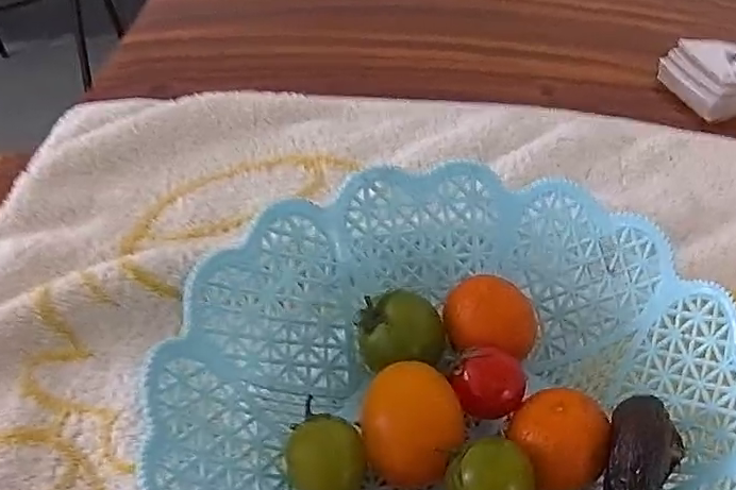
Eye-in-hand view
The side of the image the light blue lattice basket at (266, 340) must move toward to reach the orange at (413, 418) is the right.
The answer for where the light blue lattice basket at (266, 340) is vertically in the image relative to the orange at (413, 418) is up.
